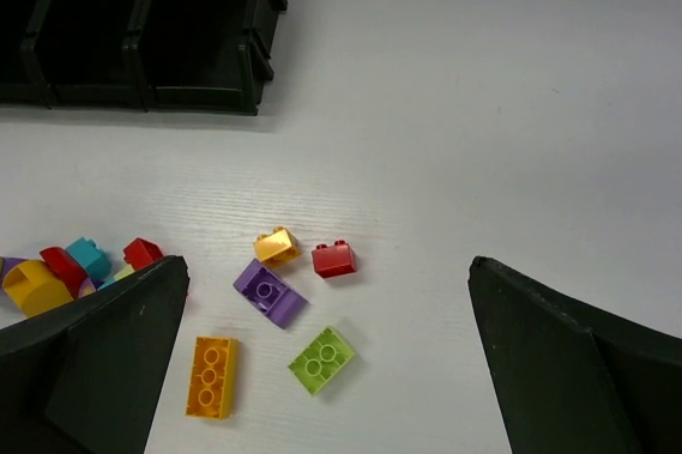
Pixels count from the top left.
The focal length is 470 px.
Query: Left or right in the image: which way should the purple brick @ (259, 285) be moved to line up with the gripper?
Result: right
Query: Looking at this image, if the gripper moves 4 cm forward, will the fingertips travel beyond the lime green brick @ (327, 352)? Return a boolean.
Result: false
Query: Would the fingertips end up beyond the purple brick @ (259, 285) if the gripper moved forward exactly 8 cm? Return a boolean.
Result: false
